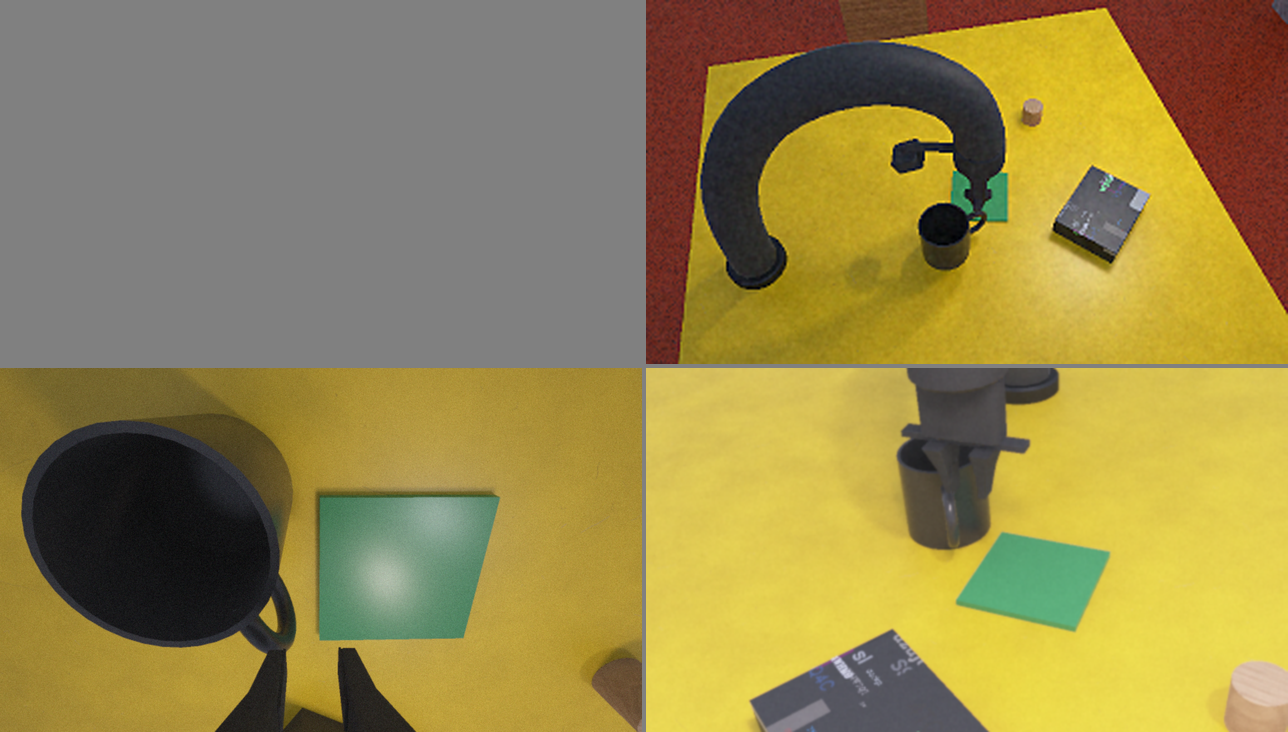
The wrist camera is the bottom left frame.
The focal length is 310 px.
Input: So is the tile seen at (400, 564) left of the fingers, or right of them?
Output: Right, no doubt.
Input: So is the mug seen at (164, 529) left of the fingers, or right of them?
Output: Left, no doubt.
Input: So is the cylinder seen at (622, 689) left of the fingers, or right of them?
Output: Right, no doubt.
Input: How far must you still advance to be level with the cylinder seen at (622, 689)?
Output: About 5.4cm along the axis.
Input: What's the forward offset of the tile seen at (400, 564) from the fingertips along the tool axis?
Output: About 6.9cm.
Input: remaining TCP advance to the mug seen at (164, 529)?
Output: 6.6cm more.
